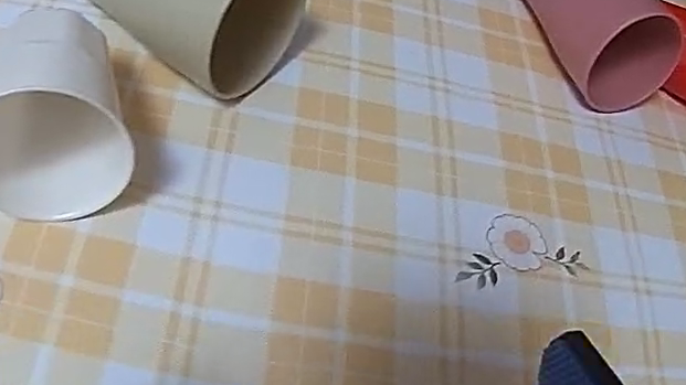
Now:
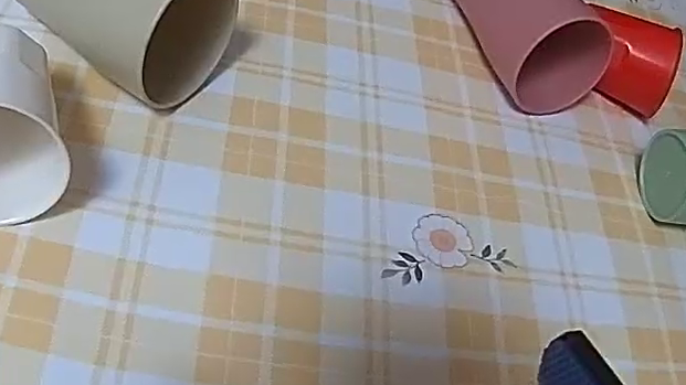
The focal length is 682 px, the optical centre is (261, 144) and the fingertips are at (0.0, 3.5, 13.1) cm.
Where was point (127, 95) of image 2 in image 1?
[190, 84]
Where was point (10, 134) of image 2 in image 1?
[69, 123]
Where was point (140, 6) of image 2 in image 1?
out of view
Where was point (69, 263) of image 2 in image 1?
[130, 262]
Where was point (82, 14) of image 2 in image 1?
out of view
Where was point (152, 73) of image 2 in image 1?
[220, 60]
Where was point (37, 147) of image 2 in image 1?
[97, 137]
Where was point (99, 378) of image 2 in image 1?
out of view
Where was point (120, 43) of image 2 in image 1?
[185, 29]
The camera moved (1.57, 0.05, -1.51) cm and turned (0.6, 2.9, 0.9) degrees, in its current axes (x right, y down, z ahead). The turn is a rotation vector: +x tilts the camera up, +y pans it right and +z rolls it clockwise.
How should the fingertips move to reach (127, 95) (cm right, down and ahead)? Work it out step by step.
Match in image 1: (190, 84)
Lens distortion: small
Corrected for the turn = (190, 84) rotated by (-0.6, -2.9, -0.9) degrees = (154, 92)
Shift in x = 154 - 127 = 27 px
Pixels from centre = 154 - 261 = -107 px
Depth = (focal length × move right - pixels from centre × move ahead) / shift = (682 × 1.57 - (-107) × (-1.51)) / 27 = (1070.74 - 161.57) / 27 = 909.17 / 27 = 33.7 cm
Right of the camera = (x - centre x) × depth / focal length = (127 - 261) × 33.7 / 682 = -6.6 cm
Down from the camera = (y - centre y) × depth / focal length = (95 - 144) × 33.7 / 682 = -2.4 cm
From the fingertips = (right, down, depth) - fingertips = (-6.6, -2.4, 33.7) - (0.0, 3.5, 13.1) = (-6.6, -5.9, 20.6) cm
Is that point where the fingertips would close? no
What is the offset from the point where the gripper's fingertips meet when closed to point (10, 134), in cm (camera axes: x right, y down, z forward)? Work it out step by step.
Match in image 1: (69, 123)
Lens distortion: too large to triangulate
Depth ≈ 26.3 cm
Right of the camera ≈ -10.2 cm
Down from the camera ≈ -0.4 cm
From the fingertips = (right, down, depth) - fingertips = (-10.2, -0.4, 26.3) - (0.0, 3.5, 13.1) = (-10.2, -3.9, 13.2) cm
Is that point where the fingertips would close? no
